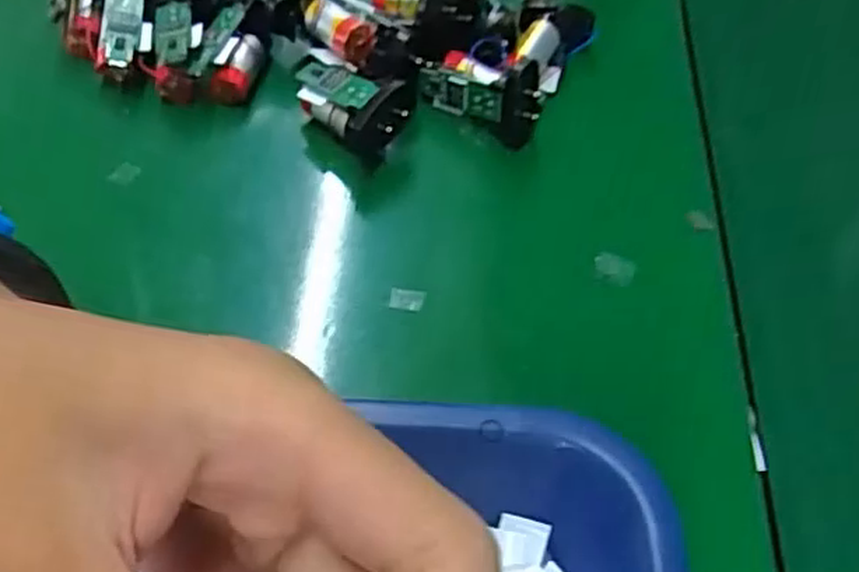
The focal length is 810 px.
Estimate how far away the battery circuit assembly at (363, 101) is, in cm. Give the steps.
Edge pixels: (302, 58), (402, 132)
Real span ≈ 5.1 cm
Apparent span = √((402 − 302)² + (132 − 58)²) = 124 px
Distance from the camera = focal length × real span ÷ apparent span = 810 × 5.1 ÷ 124 = 33.3 cm
